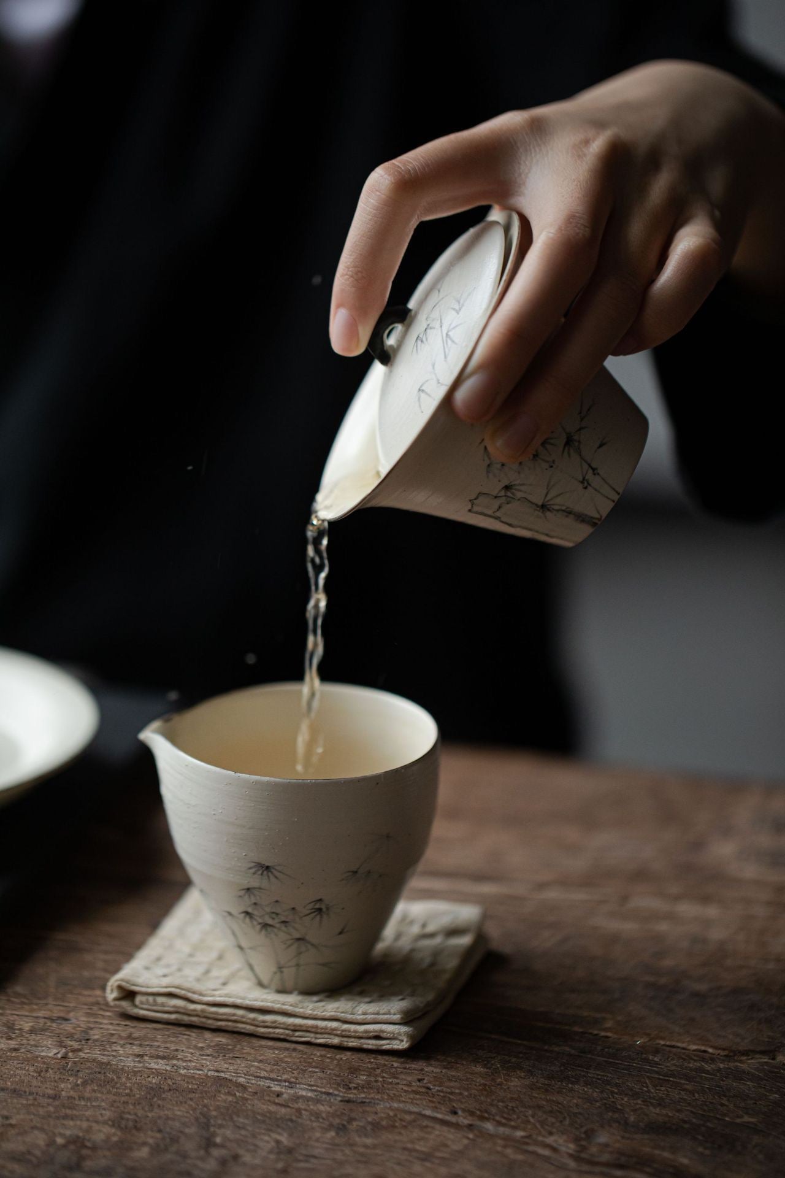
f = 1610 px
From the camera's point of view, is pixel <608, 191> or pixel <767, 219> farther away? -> Pixel <767, 219>.
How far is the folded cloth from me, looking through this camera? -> 0.461 metres.
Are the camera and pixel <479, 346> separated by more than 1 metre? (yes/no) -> No.
